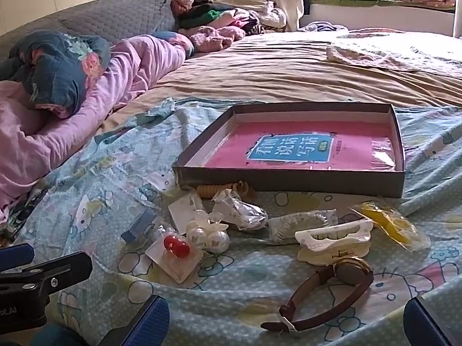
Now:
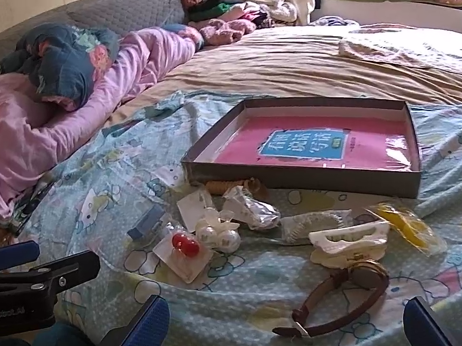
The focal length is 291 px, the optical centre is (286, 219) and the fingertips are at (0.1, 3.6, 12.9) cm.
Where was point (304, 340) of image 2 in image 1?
[291, 334]
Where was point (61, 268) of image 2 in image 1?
[53, 269]
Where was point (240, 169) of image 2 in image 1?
[229, 173]
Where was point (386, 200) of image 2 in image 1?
[370, 200]
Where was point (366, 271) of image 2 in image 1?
[350, 267]
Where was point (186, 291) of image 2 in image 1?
[177, 290]
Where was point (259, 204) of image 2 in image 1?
[247, 206]
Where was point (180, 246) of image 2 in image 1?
[171, 247]
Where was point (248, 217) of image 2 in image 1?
[237, 218]
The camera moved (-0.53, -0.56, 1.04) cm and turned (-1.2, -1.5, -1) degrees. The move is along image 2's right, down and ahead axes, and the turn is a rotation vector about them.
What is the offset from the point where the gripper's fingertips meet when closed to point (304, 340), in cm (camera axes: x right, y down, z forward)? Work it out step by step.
Same point in image 1: (291, 334)
Lens distortion: small
With the camera's turn undone = (291, 334) rotated by (1.2, 1.5, 1) degrees = (297, 327)
Disparity in y = 327 - 340 = -13 px
Pixels from centre = 327 - 219 = 108 px
Depth = (focal length · move down - pixels from centre · move ahead) / disparity = (291 · (-0.56) - 108 · 1.04) / (-13) = (-162.96 - 112.32) / (-13) = -275.28 / (-13) = 21.2 cm
Right of the camera ≈ 1.4 cm
Down from the camera ≈ 9.4 cm
Offset = (right, down, depth) - fingertips = (1.4, 9.4, 21.2) - (0.1, 3.6, 12.9) = (1.3, 5.8, 8.3) cm
If I closed now, would that point be between the fingertips? no
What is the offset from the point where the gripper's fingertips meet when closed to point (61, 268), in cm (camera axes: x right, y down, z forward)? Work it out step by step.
Same point in image 1: (53, 269)
Lens distortion: too large to triangulate
Depth by eye ≈ 12.7 cm
Right of the camera ≈ -12.8 cm
Down from the camera ≈ 2.8 cm
Offset = (right, down, depth) - fingertips = (-12.8, 2.8, 12.7) - (0.1, 3.6, 12.9) = (-12.9, -0.8, -0.2) cm
If I closed now, would that point be between the fingertips? no
